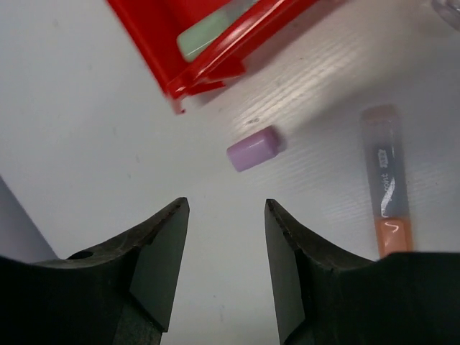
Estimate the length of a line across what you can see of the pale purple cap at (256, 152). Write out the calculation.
Physical size ≈ 2.4 cm
Edges: (248, 136), (261, 163)
Size in pixels = √((261 - 248)² + (163 - 136)²) = 30 px
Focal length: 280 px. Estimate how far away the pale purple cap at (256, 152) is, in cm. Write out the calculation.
Distance = focal length × physical size / size in pixels = 280 × 2.4 / 30 = 22.4 cm
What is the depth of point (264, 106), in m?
0.227
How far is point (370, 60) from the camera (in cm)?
18.5
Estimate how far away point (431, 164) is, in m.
0.190
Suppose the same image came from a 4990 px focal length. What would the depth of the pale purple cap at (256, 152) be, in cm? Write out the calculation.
Distance = focal length × physical size / size in pixels = 4990 × 2.4 / 30 = 399.2 cm
